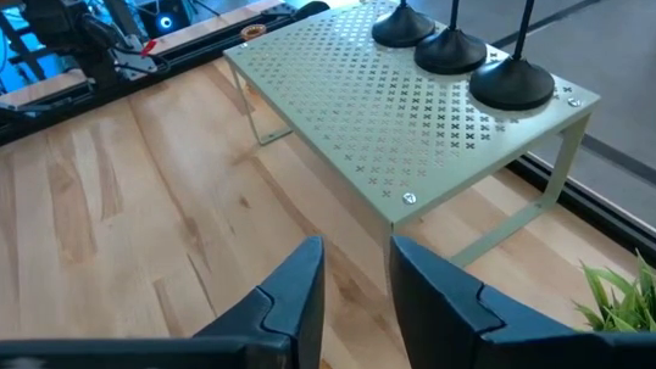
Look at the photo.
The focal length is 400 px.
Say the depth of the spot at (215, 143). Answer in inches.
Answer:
22.3 in or so.
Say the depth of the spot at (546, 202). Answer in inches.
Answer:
16.5 in or so.
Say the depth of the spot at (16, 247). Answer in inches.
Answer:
18.6 in or so.
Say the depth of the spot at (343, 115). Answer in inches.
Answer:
13.7 in or so.
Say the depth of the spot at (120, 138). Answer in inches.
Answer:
23.8 in or so.
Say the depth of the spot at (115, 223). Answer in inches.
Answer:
18.9 in or so.
